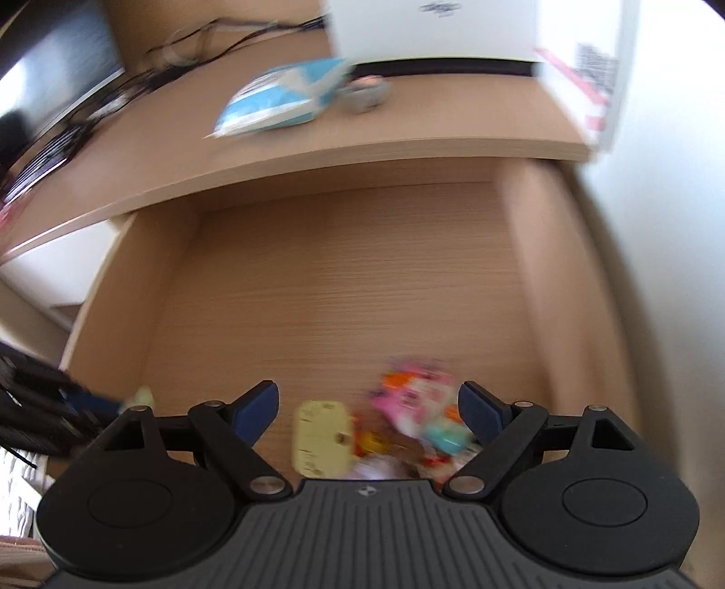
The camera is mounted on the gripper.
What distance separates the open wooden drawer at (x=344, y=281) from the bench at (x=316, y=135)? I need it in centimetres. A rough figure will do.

Estimated: 15 cm.

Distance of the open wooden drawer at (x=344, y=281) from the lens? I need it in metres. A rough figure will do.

0.34 m, roughly.

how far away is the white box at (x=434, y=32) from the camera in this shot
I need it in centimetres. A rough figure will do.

That's 21 cm.

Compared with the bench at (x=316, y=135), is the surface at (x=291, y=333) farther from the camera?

yes

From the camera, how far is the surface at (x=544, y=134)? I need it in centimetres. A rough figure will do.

About 22 cm.

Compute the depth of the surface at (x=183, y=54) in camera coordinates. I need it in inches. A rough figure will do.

The surface at (x=183, y=54) sits about 20 in away.

